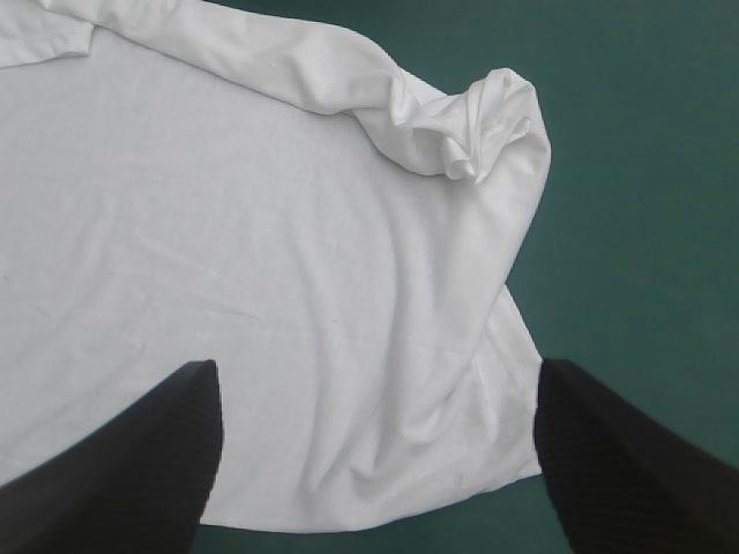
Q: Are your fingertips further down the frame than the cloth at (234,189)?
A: yes
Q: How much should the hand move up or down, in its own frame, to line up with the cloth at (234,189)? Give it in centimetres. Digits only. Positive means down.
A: 4
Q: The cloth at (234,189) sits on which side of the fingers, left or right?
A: left
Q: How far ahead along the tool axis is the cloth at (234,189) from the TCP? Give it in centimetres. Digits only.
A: 33
